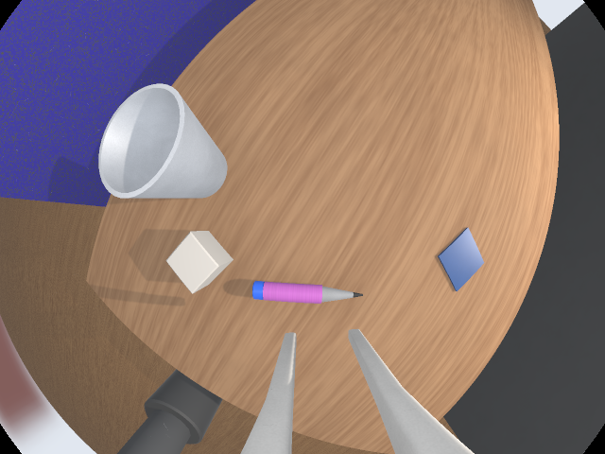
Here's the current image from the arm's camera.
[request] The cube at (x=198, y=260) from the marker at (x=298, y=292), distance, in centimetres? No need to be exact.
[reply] It comes to 8 cm.
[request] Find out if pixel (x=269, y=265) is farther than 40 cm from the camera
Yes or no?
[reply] no
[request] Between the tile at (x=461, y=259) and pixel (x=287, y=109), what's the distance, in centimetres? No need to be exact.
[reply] approx 22 cm
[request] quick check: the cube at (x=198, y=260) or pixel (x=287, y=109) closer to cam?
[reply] Pretty sure it's the cube at (x=198, y=260).
